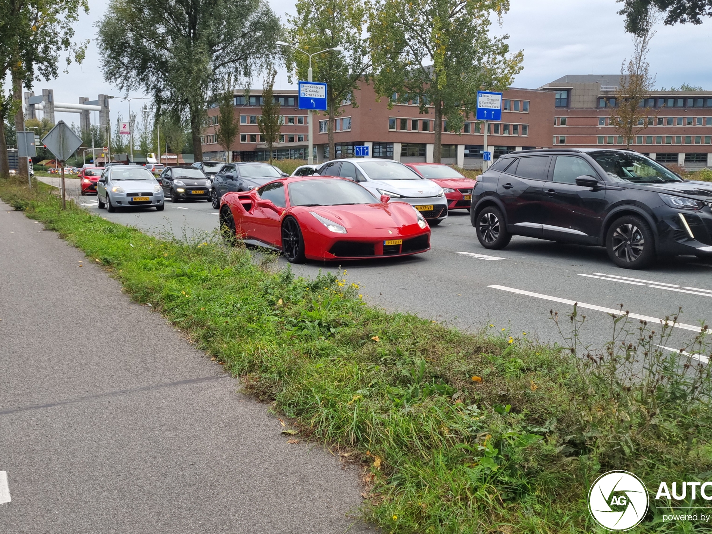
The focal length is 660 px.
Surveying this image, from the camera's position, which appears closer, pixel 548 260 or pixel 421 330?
pixel 421 330

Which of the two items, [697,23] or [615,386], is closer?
[615,386]

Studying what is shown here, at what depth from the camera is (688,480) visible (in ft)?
8.88

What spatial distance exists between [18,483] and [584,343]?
13.9ft

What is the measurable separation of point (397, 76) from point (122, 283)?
36341mm

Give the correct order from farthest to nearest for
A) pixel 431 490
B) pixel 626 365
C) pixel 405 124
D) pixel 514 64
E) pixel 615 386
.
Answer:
pixel 405 124 → pixel 514 64 → pixel 626 365 → pixel 615 386 → pixel 431 490

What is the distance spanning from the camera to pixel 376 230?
31.9 ft

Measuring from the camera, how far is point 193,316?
6121 mm

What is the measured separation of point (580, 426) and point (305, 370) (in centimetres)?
188

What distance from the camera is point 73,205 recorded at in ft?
63.9

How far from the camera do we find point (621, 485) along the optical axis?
2760 millimetres

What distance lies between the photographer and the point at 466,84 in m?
40.2

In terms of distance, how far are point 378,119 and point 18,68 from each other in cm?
4933

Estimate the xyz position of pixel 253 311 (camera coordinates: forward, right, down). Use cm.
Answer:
(601, -93, 40)

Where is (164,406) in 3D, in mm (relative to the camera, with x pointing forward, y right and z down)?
(4175, -1215, 885)

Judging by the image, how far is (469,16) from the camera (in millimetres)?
39921

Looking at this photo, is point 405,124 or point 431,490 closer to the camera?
point 431,490

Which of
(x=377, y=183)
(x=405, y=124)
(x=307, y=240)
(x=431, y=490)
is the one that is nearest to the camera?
(x=431, y=490)

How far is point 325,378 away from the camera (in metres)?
4.22

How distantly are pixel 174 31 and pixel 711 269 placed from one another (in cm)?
3590

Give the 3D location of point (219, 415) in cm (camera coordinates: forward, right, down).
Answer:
(403, -83, 91)

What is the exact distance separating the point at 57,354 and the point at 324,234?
4811mm

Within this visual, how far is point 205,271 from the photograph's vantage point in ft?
26.0
